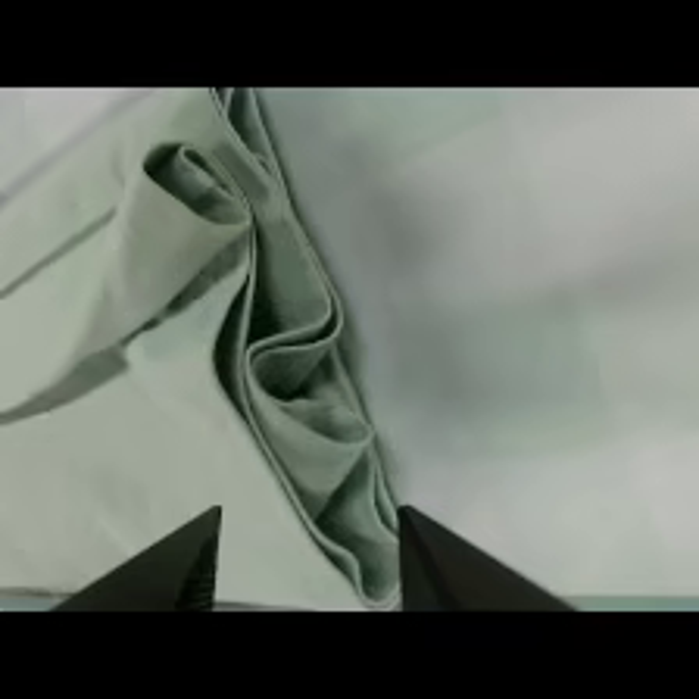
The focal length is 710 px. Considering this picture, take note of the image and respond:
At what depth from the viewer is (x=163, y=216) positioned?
22.4cm

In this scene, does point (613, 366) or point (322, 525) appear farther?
point (322, 525)

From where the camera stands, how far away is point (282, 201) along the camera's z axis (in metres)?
0.21

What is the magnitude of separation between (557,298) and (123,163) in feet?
0.49

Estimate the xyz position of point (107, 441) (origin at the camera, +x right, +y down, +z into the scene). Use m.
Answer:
(-0.085, 0.023, 0.309)

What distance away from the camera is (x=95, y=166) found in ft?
0.82

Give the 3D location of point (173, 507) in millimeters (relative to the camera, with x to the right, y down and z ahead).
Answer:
(-54, 49, 295)

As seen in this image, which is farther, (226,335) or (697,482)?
(226,335)

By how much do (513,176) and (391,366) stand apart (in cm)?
6.4

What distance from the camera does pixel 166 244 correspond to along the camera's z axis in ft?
0.75

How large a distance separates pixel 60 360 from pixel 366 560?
0.16 meters

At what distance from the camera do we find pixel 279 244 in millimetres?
214

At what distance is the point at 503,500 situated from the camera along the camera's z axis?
0.20 m

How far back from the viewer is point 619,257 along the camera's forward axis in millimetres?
160

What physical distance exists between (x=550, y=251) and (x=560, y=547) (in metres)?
0.08

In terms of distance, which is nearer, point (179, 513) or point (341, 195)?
point (341, 195)

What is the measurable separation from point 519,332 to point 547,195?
0.03 metres

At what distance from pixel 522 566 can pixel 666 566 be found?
3.9 cm

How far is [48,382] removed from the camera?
1.029 ft

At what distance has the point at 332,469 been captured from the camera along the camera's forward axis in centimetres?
22.6

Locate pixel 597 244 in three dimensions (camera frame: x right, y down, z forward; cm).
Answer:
(6.7, -3.3, 16.2)
